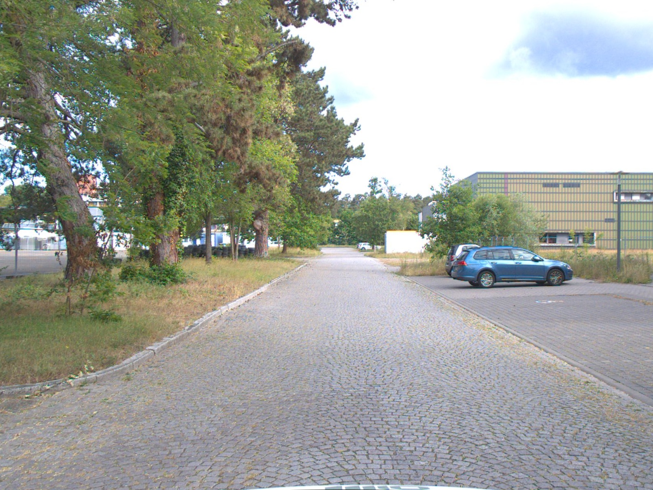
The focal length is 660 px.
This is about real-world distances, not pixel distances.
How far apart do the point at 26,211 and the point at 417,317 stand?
1575 cm

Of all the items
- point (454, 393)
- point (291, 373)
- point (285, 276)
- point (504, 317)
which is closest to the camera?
point (454, 393)

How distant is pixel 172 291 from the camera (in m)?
15.3

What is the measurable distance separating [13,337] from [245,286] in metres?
12.9

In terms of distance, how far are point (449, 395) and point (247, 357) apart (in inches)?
138

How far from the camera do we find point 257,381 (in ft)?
24.9

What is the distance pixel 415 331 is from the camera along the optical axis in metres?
12.1

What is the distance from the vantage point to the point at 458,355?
9.36 meters

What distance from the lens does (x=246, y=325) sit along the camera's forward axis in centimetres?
1333

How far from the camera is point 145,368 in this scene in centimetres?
894

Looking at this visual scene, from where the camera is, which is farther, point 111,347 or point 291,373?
point 111,347

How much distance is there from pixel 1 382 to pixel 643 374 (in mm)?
7694

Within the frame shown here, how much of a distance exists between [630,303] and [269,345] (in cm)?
1122

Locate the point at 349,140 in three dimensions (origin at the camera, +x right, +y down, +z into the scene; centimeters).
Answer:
(151, -665, 4381)

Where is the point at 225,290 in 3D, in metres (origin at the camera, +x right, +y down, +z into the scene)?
(-3.02, 1.28, 19.75)

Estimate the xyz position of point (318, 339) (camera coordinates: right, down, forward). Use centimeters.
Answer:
(-12, 147, 1074)

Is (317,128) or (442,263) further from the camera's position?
(317,128)

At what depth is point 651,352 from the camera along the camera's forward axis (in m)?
9.90

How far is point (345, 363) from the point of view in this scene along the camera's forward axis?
8666 millimetres

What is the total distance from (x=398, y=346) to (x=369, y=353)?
804 millimetres

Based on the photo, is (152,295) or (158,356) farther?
(152,295)

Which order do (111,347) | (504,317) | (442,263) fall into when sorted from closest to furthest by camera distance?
(111,347) < (504,317) < (442,263)

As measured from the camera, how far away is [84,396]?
23.6 ft
